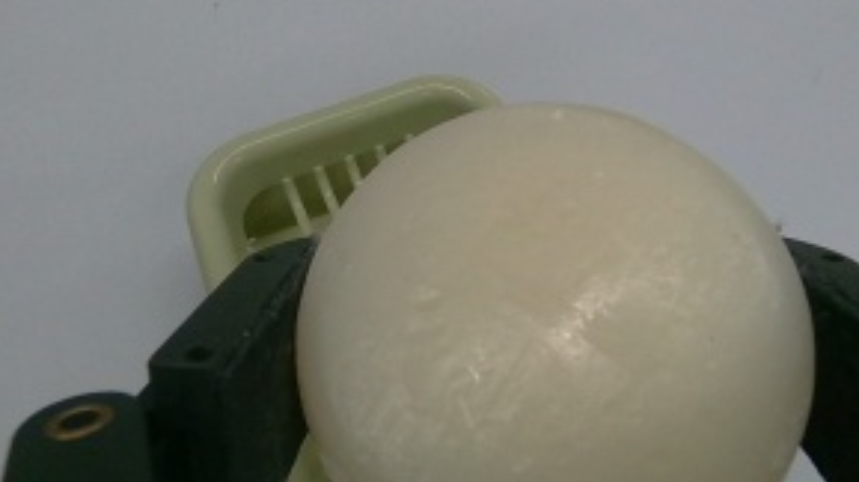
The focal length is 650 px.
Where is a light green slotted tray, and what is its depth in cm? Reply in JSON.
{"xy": [277, 180], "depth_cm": 16.8}
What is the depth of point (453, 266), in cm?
7.1
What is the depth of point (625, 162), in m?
0.077
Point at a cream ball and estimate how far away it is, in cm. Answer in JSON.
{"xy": [557, 337], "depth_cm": 6.7}
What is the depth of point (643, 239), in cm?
7.1
